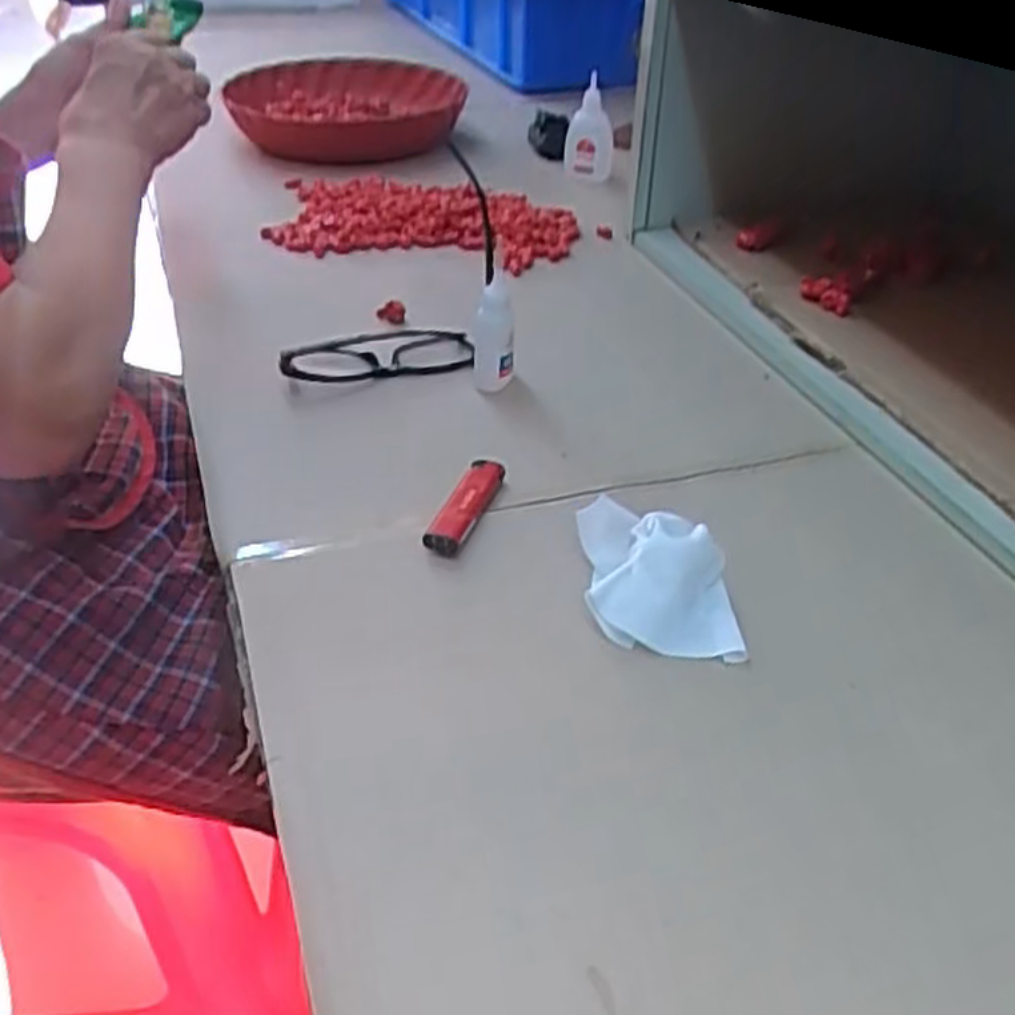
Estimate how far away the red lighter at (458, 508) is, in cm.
51.1
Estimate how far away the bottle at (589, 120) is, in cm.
90.5
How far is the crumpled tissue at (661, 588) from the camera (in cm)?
45.9
